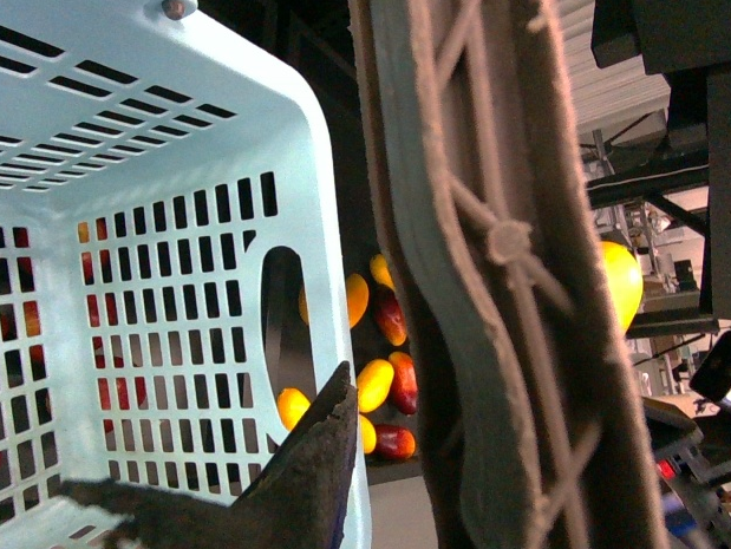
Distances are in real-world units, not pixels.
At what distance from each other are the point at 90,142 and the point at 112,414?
185mm

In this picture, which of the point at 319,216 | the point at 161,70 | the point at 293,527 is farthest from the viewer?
the point at 319,216

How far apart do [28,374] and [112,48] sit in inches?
8.70

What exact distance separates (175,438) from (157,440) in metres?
0.02

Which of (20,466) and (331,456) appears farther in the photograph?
(20,466)

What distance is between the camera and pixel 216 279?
28.0 cm

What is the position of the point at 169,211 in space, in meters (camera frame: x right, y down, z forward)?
(-0.118, -0.038, 0.283)

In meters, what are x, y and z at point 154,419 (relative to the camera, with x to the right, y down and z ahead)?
(-0.137, 0.094, 0.303)

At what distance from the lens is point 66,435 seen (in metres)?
0.30

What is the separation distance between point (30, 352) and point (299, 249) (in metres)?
0.20

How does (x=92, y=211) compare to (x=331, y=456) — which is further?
(x=92, y=211)

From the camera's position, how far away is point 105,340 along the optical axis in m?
0.31

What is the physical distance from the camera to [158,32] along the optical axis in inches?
6.04

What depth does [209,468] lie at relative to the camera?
0.33m

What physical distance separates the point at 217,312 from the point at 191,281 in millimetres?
85

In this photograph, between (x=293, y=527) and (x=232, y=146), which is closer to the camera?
(x=293, y=527)

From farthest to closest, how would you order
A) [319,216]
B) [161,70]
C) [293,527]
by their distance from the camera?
[319,216] > [161,70] > [293,527]

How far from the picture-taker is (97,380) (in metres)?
0.32

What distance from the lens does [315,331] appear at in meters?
0.25

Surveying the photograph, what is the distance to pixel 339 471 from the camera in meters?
0.08

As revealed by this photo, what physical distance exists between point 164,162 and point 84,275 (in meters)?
0.11

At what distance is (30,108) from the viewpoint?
188mm

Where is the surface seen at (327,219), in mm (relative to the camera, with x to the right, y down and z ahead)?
(-19, -28, 243)
